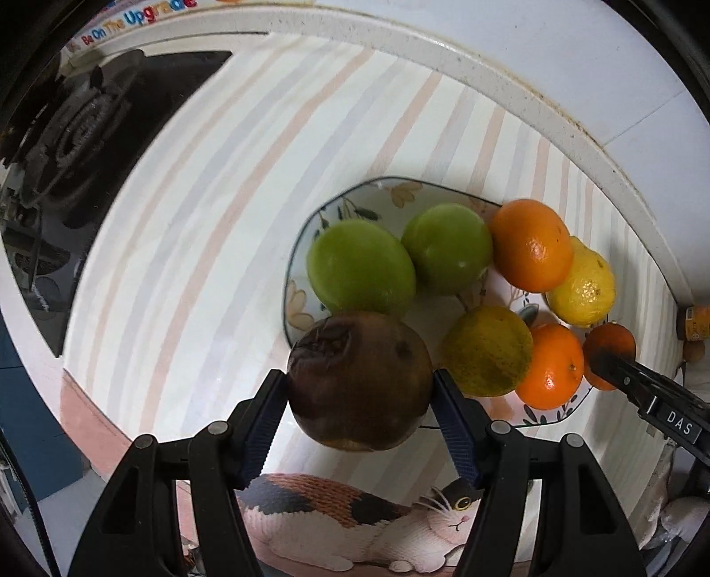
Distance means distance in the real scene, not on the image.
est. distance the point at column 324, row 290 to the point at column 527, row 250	115 mm
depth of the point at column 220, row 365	171 mm
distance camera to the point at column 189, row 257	175 mm
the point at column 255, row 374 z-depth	173 mm
